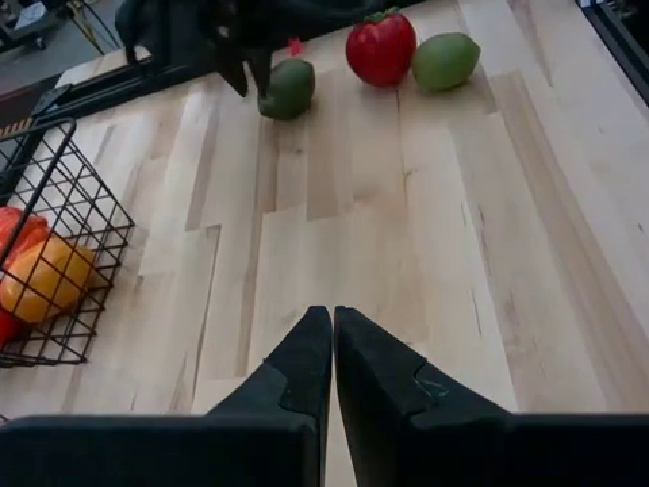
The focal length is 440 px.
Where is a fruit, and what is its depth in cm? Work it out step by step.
Location: (448, 52)
Opposite edges: (413, 61), (476, 61)
Apparent size = 476 - 413 = 63 px
True size: about 5.6 cm
Distance from the camera = focal length * true size / apparent size = 440 * 5.6 / 63 = 39.1 cm
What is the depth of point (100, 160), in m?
0.58
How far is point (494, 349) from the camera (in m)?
0.27
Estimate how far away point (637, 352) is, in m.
0.24
